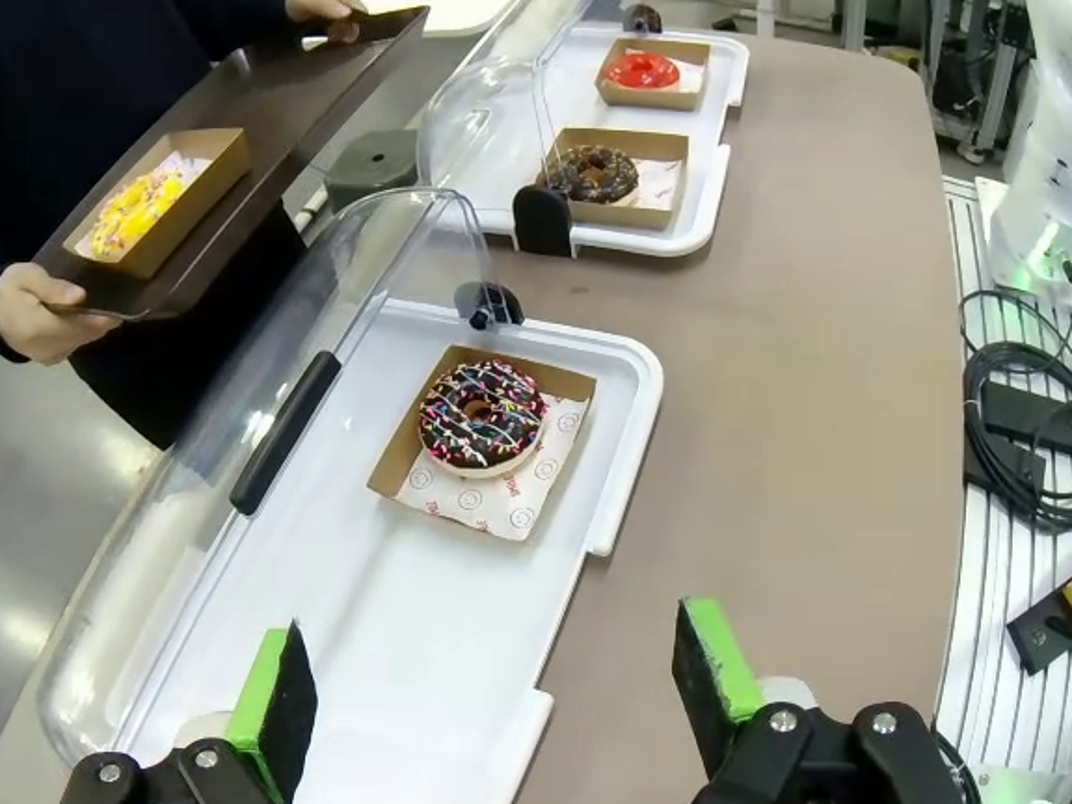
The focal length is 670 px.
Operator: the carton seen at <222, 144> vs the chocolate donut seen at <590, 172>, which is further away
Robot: the chocolate donut
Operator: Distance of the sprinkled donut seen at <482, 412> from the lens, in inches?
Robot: 19.6in
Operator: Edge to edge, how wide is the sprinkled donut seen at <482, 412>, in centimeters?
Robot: 9.0cm
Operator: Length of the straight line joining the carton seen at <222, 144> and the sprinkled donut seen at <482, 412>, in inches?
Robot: 11.3in
